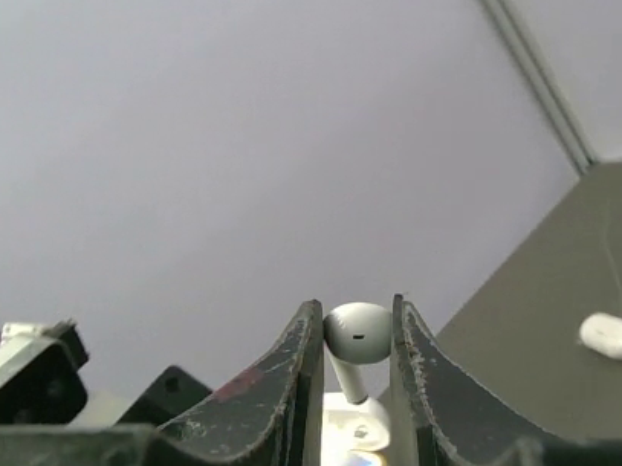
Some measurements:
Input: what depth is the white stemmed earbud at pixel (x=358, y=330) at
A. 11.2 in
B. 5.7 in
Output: B. 5.7 in
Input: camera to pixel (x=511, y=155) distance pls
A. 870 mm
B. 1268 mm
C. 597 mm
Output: A. 870 mm
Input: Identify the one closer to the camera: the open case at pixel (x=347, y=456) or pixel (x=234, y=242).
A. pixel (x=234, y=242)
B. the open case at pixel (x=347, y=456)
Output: B. the open case at pixel (x=347, y=456)
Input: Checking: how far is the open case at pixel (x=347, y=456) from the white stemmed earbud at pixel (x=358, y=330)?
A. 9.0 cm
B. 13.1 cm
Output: A. 9.0 cm
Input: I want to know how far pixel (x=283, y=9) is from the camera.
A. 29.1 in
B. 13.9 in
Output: A. 29.1 in
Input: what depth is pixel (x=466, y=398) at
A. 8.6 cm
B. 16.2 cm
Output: A. 8.6 cm
